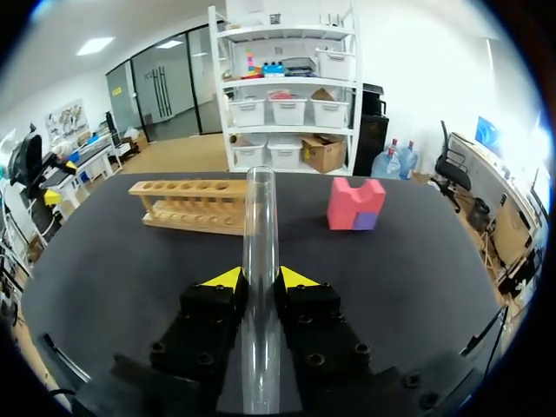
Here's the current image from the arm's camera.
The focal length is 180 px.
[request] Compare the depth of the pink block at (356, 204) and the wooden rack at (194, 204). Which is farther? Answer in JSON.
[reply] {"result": "wooden rack"}
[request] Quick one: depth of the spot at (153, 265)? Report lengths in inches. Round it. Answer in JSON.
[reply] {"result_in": 10}
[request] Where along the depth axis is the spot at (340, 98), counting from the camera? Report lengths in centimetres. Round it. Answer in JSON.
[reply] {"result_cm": 157}
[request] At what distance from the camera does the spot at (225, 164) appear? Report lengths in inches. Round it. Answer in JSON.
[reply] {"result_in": 89}
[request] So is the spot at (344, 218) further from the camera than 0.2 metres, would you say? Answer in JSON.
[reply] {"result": true}
